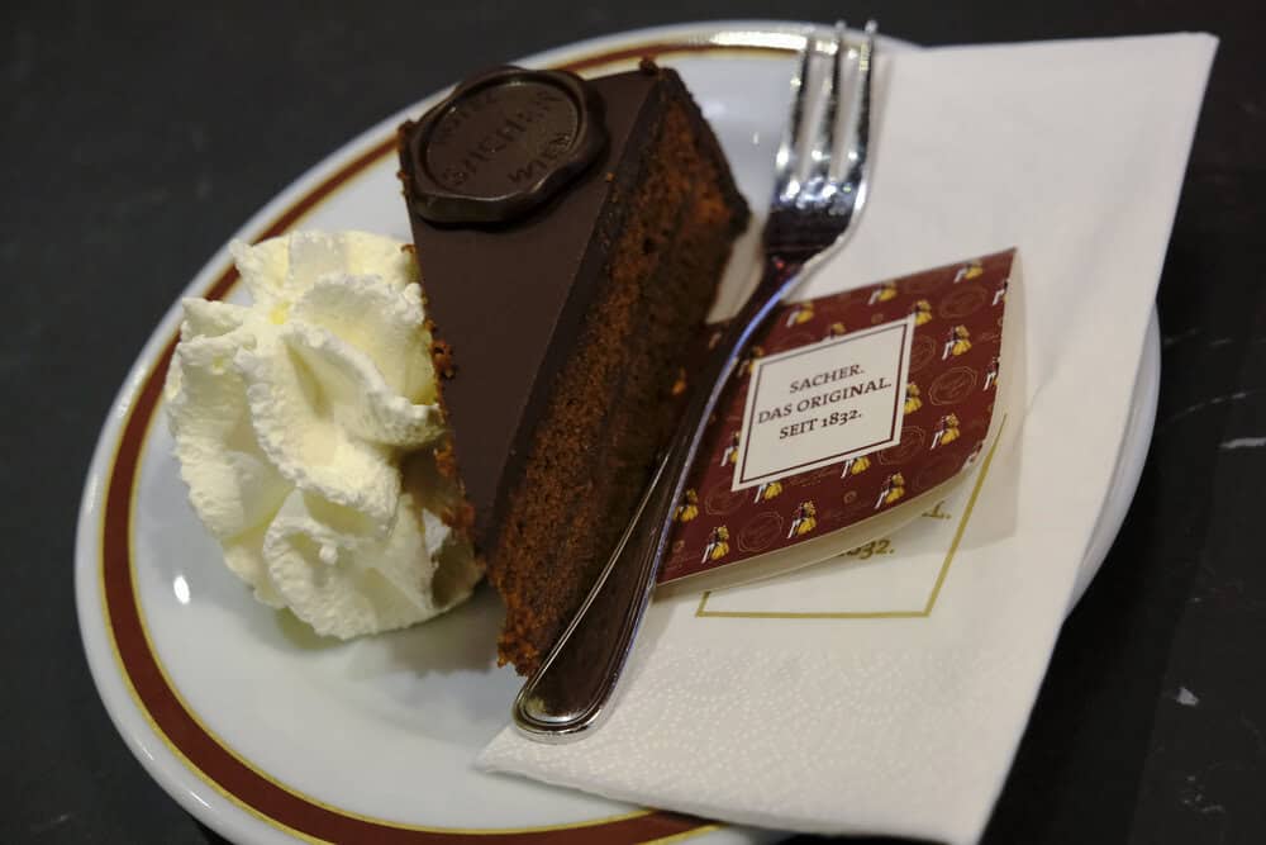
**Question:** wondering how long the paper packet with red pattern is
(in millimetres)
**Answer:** 92 mm

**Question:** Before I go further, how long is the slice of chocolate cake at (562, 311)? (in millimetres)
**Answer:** 121 mm

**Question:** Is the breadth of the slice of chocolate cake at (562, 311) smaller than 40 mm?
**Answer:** no

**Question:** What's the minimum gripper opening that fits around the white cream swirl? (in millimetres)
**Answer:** 52 mm

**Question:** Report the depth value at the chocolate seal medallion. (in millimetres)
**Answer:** 329 mm

